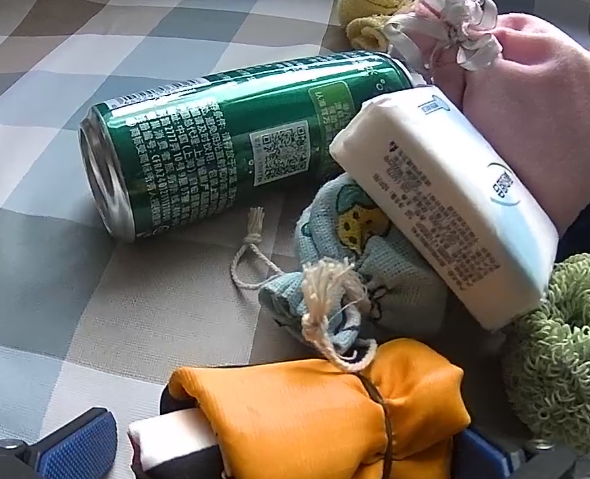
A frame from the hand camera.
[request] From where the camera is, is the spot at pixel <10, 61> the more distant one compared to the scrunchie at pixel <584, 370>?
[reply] yes
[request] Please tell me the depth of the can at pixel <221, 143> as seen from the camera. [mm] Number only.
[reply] 175
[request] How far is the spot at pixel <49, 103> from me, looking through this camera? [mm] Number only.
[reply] 259
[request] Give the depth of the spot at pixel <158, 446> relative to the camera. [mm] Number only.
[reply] 96
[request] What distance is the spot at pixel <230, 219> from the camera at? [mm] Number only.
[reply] 204
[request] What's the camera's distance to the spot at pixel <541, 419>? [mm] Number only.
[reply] 128
